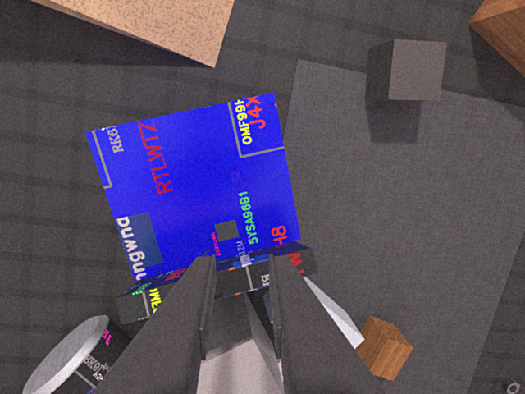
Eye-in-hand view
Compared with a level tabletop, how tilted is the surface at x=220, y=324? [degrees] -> ~90 deg
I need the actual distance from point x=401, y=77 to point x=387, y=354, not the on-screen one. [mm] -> ~202 mm
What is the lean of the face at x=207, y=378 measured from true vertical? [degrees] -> ~90 deg
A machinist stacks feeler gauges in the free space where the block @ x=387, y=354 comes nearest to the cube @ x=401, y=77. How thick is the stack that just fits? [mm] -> ~176 mm
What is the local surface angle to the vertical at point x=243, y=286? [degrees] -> ~73 deg
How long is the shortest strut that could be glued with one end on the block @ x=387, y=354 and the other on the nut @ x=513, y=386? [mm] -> ~142 mm
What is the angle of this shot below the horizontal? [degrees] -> ~73 deg
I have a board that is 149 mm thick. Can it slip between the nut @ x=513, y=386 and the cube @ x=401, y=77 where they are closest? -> yes
